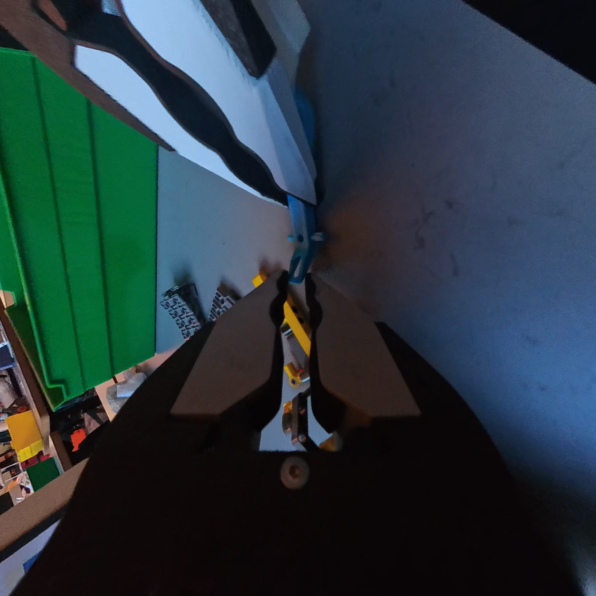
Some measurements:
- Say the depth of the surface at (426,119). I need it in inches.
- roughly 4.2 in
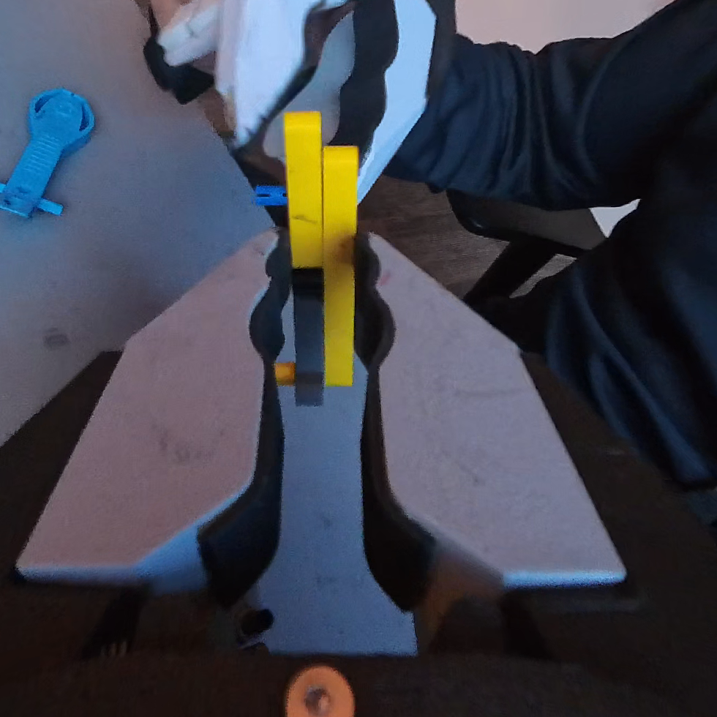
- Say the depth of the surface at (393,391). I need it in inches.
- roughly 3.5 in
